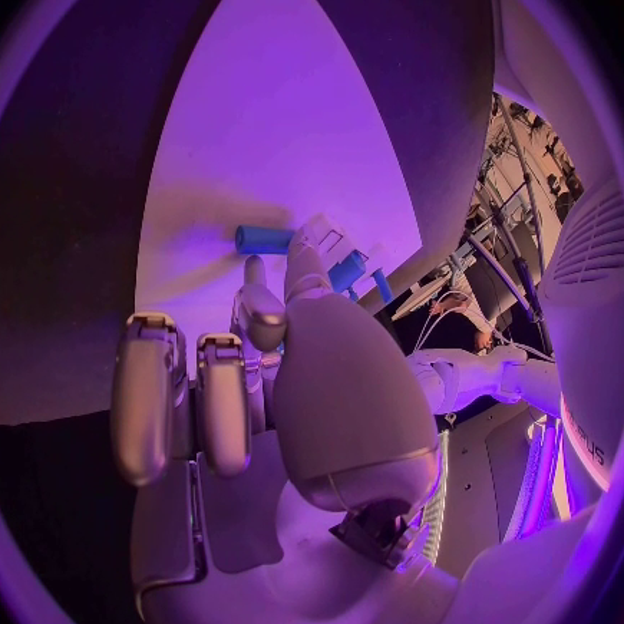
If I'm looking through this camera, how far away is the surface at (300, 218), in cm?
roughly 13.1 cm
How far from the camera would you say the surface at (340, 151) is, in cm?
roughly 10.0 cm
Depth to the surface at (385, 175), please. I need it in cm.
roughly 13.5 cm
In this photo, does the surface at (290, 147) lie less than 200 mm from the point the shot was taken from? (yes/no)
yes
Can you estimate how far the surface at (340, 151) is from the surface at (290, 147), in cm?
roughly 3.4 cm
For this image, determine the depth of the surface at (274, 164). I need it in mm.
roughly 88 mm
